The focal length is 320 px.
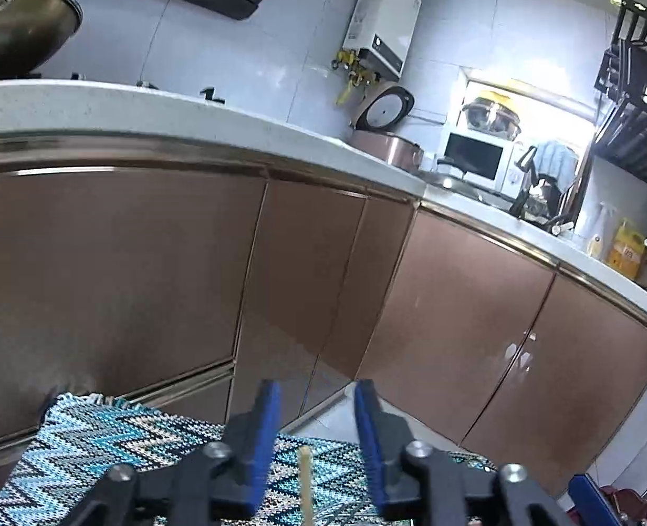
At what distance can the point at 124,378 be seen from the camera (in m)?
0.346

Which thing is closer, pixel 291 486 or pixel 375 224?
pixel 291 486

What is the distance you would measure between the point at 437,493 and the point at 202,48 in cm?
105.3

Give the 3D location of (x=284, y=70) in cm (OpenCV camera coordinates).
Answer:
(-13.4, -70.6, 102.1)

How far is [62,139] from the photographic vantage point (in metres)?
0.201

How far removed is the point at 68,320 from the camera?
26.3 cm

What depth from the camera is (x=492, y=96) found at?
117.8cm

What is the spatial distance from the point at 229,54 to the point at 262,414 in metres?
1.057

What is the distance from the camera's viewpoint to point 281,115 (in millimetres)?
1102

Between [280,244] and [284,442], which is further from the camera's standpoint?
[280,244]

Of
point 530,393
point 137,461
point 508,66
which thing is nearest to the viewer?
point 137,461

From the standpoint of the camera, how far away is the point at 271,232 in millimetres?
484

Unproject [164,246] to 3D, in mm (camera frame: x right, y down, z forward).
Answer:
(-184, -23, 343)

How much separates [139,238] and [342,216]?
1.303 ft

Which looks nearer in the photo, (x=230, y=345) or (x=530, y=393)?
(x=230, y=345)

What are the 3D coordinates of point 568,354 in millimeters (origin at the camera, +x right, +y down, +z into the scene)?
(682, 227, 676)

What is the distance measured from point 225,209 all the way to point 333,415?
87.2 cm

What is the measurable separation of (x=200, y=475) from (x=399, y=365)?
100.8 cm

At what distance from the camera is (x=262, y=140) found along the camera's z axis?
0.388 m

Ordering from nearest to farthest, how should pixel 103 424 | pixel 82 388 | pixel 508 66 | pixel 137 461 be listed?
pixel 137 461
pixel 103 424
pixel 82 388
pixel 508 66

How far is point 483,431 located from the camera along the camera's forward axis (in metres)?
0.822

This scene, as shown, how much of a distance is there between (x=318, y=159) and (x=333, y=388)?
748mm

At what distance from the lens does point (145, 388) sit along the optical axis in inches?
15.00
